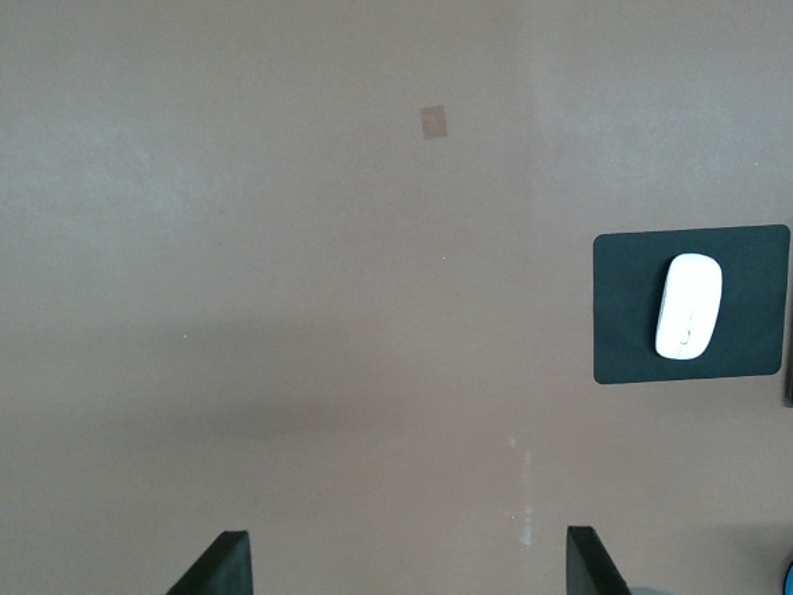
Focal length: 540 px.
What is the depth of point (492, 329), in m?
0.574
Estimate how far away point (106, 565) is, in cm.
63.7
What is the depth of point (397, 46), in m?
0.511
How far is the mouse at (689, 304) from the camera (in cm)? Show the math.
Real size ≈ 11.2 cm
Opposite edges: (679, 359), (700, 254)
Size in the image = √((700 − 679)² + (359 − 254)²) = 107 px
Depth = focal length × real size / size in the image = 540 × 11.2 / 107 = 56.5 cm
